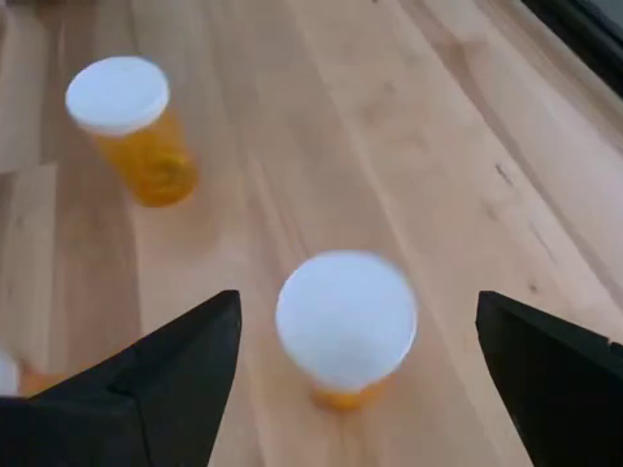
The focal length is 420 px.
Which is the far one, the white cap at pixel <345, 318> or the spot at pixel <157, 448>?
the white cap at pixel <345, 318>

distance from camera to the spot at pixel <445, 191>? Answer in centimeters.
23.8cm

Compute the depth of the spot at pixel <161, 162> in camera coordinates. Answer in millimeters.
219mm

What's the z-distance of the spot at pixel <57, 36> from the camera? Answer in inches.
13.2in

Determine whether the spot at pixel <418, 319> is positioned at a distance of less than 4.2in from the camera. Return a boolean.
false

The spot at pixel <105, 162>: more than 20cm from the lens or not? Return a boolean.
true

